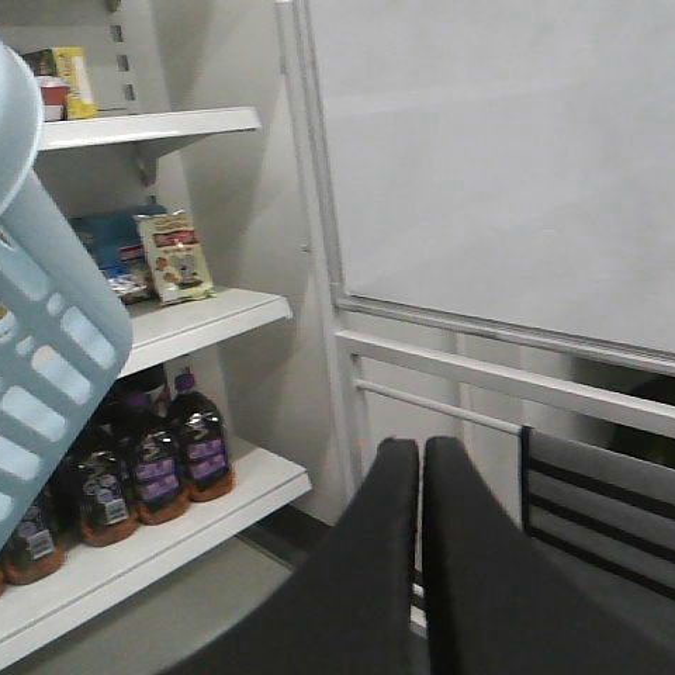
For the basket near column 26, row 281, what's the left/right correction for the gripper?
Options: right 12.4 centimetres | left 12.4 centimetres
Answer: left 12.4 centimetres
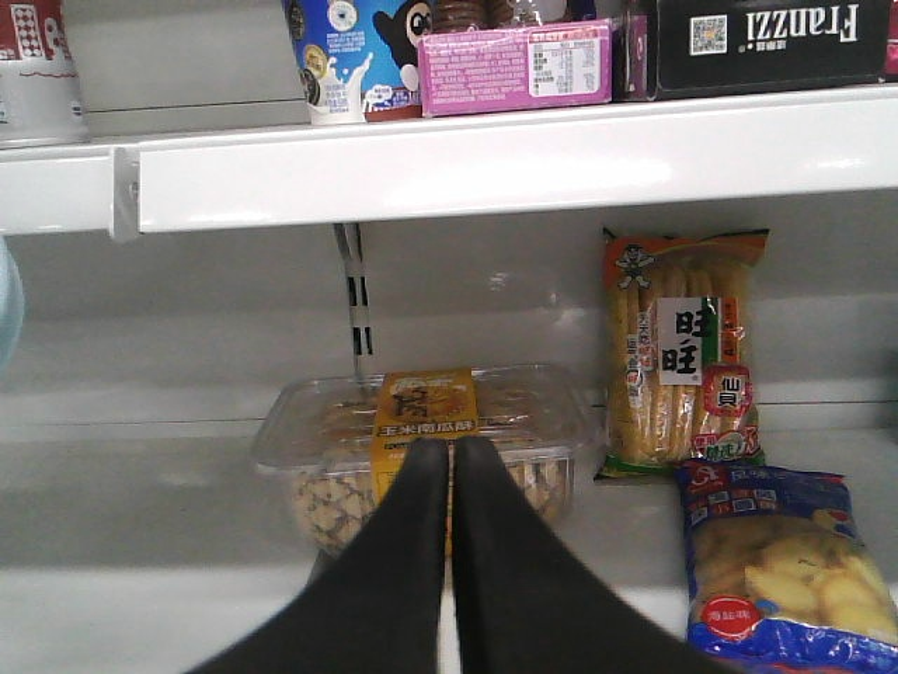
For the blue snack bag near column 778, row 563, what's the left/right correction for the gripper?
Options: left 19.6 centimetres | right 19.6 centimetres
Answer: right 19.6 centimetres
